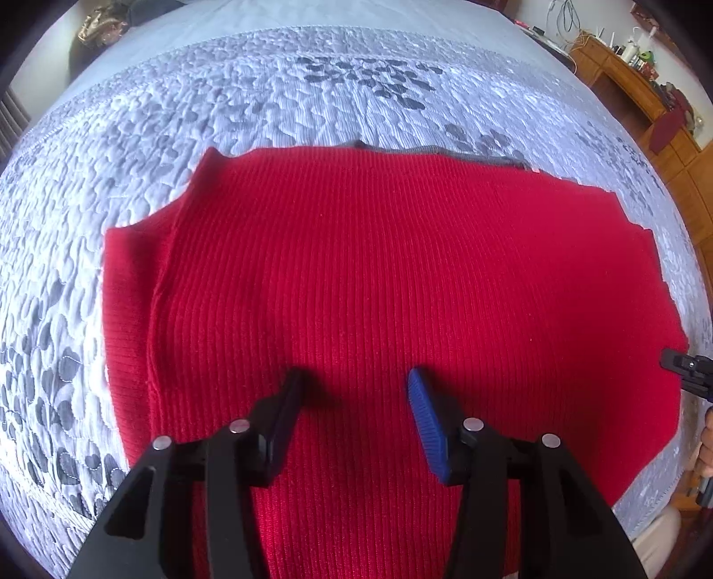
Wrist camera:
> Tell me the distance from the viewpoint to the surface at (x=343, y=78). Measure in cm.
Approx. 22 centimeters
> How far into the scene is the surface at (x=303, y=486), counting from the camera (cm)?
Approx. 9 centimeters
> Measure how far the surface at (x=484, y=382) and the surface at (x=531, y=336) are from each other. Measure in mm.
Approx. 40 millimeters
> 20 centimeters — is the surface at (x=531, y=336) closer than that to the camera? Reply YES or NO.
YES
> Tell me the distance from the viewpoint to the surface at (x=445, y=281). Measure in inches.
Approx. 5 inches
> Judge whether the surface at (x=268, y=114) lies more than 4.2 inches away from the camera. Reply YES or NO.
YES
